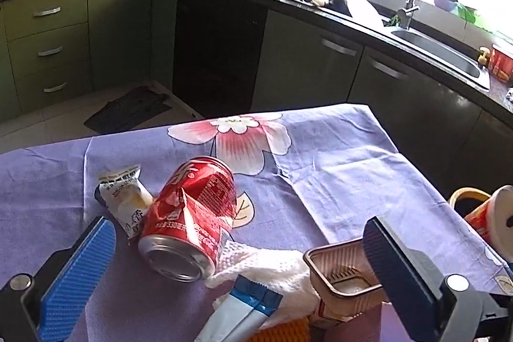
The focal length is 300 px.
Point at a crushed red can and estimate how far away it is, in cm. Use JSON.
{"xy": [187, 225], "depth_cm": 21.8}
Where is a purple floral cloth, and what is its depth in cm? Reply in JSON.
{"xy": [314, 172], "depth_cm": 38.1}
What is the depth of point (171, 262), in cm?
21.8
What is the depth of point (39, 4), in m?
1.137
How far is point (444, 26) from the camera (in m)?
1.015
